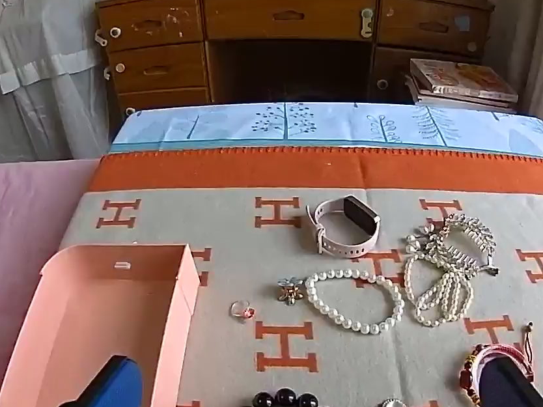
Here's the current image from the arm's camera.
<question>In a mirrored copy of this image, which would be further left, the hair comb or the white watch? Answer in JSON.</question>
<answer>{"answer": "the hair comb"}</answer>
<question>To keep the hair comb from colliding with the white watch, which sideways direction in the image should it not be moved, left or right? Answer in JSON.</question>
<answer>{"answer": "left"}</answer>
